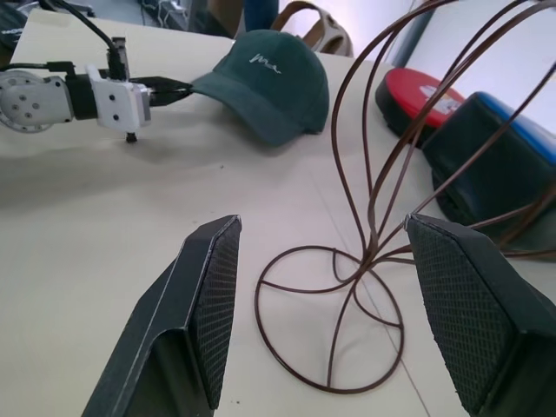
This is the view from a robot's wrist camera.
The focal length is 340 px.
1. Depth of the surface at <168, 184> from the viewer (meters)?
0.398
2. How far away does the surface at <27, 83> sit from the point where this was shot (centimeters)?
30.6
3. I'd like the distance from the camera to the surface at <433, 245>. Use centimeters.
8.7
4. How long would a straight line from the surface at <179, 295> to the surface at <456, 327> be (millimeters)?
59
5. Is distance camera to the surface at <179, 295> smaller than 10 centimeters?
Yes.
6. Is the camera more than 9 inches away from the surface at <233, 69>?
Yes.
